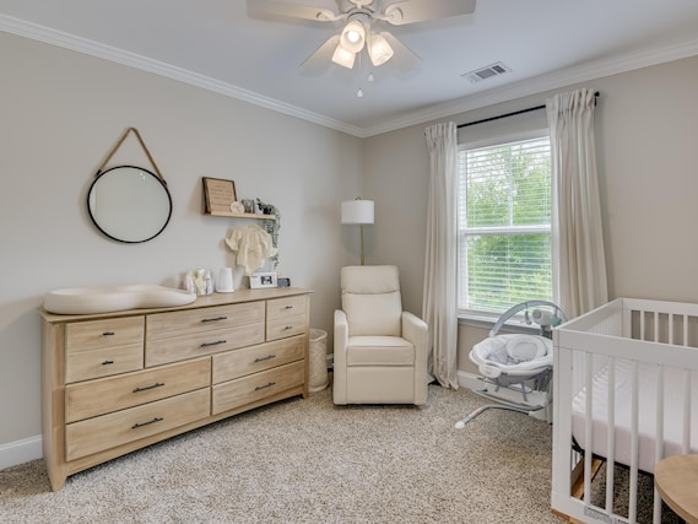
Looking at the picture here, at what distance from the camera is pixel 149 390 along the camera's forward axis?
2.16 metres

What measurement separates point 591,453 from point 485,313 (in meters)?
1.69

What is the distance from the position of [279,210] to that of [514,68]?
2.15 metres

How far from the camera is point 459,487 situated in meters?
1.90

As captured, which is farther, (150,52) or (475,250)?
(475,250)

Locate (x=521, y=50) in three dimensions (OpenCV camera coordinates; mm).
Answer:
(1122, -1371, 2426)

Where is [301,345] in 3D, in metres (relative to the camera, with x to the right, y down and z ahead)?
(-0.39, 0.67, 2.97)

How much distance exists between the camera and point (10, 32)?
2.05m

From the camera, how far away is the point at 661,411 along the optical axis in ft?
4.63

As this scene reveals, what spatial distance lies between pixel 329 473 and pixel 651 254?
8.07 ft

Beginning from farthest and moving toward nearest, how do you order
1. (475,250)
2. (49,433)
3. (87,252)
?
1. (475,250)
2. (87,252)
3. (49,433)

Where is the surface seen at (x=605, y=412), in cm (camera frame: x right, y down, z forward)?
(112, 66, 163)

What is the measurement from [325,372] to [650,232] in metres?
2.59

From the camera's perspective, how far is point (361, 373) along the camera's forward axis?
2.81 metres

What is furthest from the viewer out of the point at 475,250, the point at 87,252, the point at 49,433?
the point at 475,250

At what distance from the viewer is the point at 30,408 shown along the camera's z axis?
7.04ft

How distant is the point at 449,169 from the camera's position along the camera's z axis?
3293mm

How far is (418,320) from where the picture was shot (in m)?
3.02

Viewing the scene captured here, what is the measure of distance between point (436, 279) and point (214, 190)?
2.04m

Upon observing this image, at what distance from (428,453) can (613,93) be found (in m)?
2.69

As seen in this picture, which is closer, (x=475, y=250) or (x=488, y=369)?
(x=488, y=369)

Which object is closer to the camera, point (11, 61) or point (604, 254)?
point (11, 61)

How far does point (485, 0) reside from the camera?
1.92 meters
